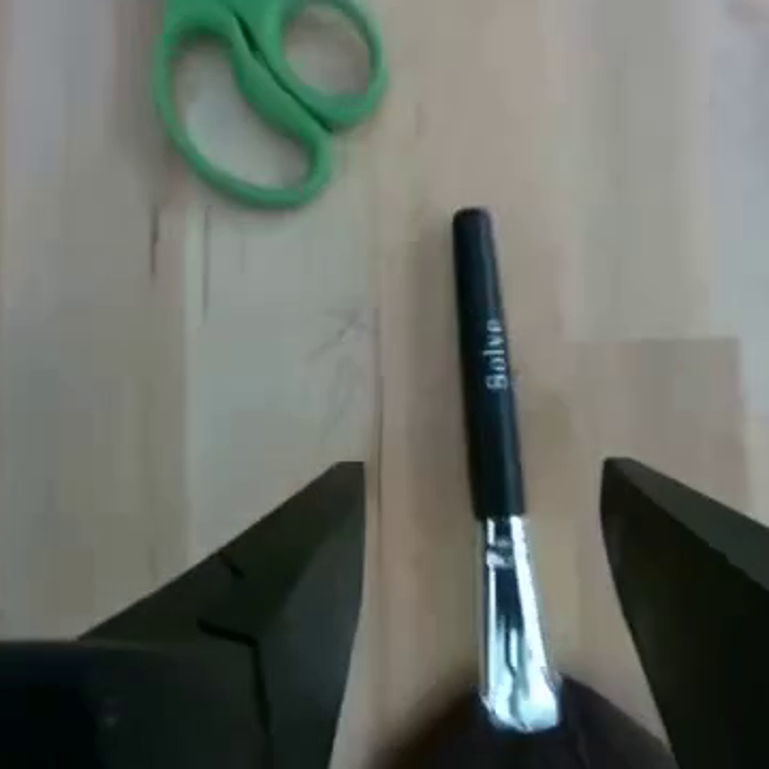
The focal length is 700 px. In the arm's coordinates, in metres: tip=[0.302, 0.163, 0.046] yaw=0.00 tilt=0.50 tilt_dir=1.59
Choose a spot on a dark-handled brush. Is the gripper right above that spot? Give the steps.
Dark-handled brush: pixel (488, 428)
Spot straight below the gripper: (482, 491)
Gap right in the picture ~ 0.001 m
Gap up in the picture ~ 0.014 m
Picture right, in the arm's axes = (cos(yaw), sin(yaw)) = (cos(0.00), sin(0.00)) = (1.000, 0.000)
Picture up, in the arm's axes = (-sin(yaw), cos(yaw)) = (0.000, 1.000)
Move = gap right * picture right + gap up * picture up = 0.001 * (1.000, 0.000) + 0.014 * (0.000, 1.000) = (0.001, 0.014) m
Goal = tip + move = (0.302, 0.163) + (0.001, 0.014) = (0.303, 0.177) m
Distance to move = sqrt(0.001**2 + 0.014**2) = 0.014 m
Lined up (within 0.02 m)? 0.014 < 0.02, so yes
